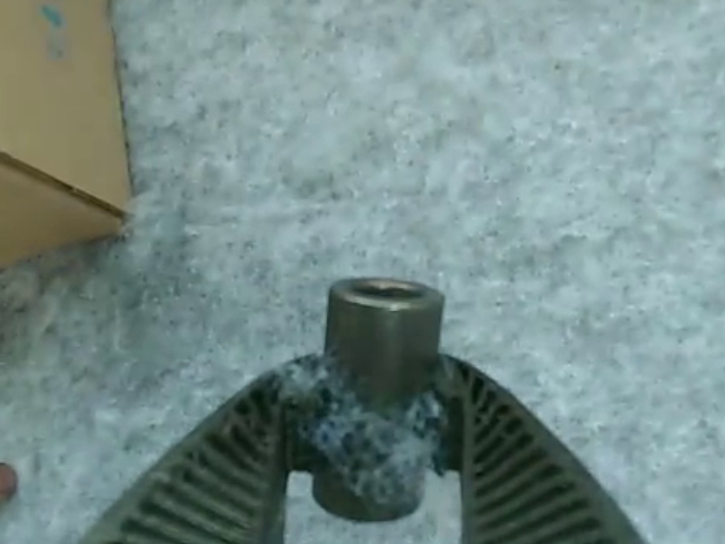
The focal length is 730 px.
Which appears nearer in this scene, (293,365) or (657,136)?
(293,365)

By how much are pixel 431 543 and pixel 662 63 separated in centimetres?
11.7

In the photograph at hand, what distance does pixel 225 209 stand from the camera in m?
0.189

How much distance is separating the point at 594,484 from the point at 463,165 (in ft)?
0.310

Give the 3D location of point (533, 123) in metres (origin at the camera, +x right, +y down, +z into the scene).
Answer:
(0.040, -0.035, 0.167)

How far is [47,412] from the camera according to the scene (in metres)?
0.193

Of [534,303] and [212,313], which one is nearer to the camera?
[534,303]

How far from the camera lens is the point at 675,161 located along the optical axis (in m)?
0.155

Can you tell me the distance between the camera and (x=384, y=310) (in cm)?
10.4

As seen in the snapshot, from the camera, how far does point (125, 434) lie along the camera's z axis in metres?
0.185

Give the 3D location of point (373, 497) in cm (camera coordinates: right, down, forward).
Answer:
(0.2, 3.2, 10.7)

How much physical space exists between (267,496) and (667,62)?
129mm

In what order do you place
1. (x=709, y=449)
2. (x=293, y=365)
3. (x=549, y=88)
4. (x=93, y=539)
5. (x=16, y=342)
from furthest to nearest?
(x=16, y=342) → (x=549, y=88) → (x=709, y=449) → (x=293, y=365) → (x=93, y=539)

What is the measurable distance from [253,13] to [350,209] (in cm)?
6.5

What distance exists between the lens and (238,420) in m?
0.107

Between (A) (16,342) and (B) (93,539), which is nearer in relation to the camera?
(B) (93,539)

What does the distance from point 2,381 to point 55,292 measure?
0.086ft

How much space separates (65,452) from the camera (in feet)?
0.619

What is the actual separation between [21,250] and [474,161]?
120 millimetres

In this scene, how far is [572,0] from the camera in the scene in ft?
0.560

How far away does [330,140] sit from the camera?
18.4 cm

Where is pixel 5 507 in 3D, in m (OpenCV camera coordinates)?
(-0.088, 0.058, 0.191)

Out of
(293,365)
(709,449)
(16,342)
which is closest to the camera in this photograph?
(293,365)
